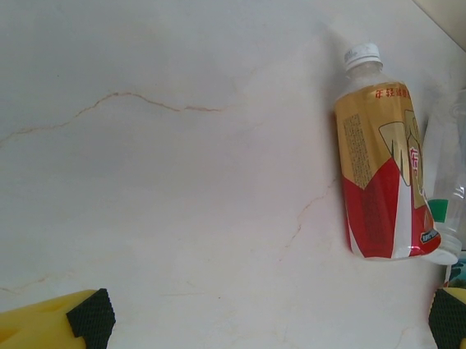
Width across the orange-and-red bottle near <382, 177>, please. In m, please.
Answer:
0.064 m
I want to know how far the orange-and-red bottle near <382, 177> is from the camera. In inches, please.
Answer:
9.8 in
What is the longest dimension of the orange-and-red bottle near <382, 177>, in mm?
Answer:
181 mm
